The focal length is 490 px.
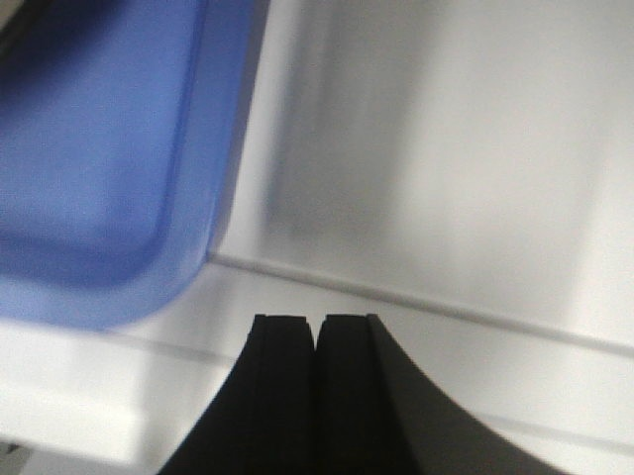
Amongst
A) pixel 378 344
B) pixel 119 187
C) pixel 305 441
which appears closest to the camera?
pixel 305 441

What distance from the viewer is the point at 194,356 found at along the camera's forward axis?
188 mm

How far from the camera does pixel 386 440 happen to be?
7.2 centimetres

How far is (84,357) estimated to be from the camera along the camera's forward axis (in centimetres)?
18.8

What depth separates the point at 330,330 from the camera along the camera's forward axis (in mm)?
103

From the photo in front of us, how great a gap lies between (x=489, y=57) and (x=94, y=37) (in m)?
0.152

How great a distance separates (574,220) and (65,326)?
187 mm

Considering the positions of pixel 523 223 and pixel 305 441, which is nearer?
pixel 305 441

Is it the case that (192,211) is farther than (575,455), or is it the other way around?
(575,455)

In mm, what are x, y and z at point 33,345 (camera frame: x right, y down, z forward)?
(-107, 47, 187)

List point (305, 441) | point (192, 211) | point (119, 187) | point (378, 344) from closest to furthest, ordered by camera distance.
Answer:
point (305, 441) → point (378, 344) → point (192, 211) → point (119, 187)

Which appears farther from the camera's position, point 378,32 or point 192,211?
point 378,32

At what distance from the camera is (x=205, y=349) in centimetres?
18.8

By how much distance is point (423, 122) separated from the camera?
19.3 centimetres

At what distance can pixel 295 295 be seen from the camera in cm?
19.0

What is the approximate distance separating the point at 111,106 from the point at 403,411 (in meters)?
0.158

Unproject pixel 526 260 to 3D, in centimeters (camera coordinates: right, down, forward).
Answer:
(8.3, 1.5, 19.3)

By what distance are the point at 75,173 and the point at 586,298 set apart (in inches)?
7.90

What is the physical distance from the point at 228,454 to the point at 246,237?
0.126m

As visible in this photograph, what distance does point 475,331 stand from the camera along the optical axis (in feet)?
0.630

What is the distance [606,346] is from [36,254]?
0.699 ft

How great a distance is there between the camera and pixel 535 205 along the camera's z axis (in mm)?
194

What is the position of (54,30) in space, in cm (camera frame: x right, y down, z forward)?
(-9.8, -7.2, 18.5)
